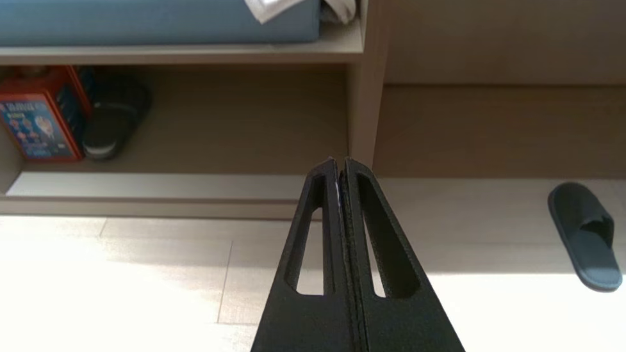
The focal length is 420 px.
| sensor-to-slippers distance (cm) | 89.0 |
| sensor-to-shoe shelf distance (cm) | 94.6 |
| required jaw opening for the slippers (cm) | 10.4 |
| the slippers maximum length (cm) | 26.7 |
| d(the shoe shelf, the slippers) (cm) | 89.3 |
